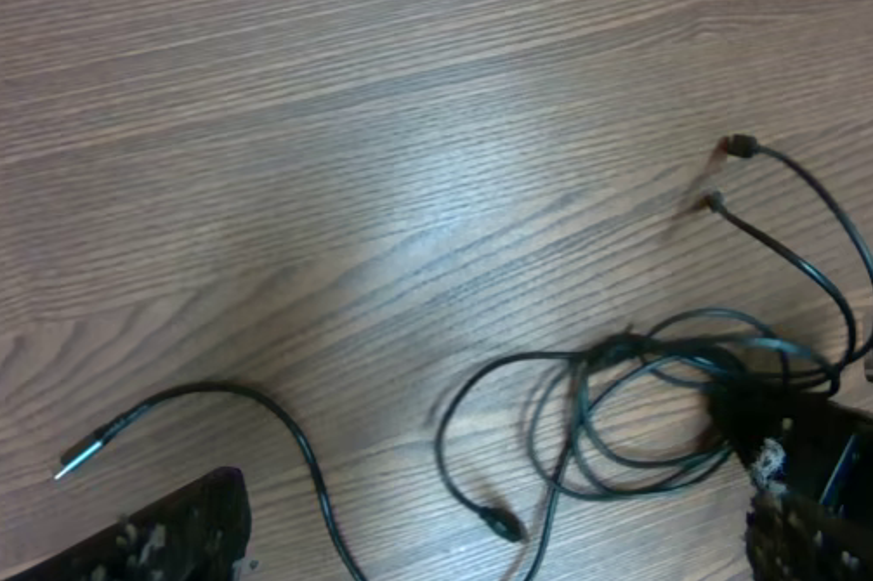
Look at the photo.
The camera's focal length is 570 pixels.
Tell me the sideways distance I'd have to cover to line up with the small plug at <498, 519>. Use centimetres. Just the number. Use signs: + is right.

-0.5

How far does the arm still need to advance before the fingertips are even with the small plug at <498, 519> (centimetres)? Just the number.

19.8

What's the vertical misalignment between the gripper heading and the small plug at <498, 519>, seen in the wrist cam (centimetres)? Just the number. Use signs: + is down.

21.6

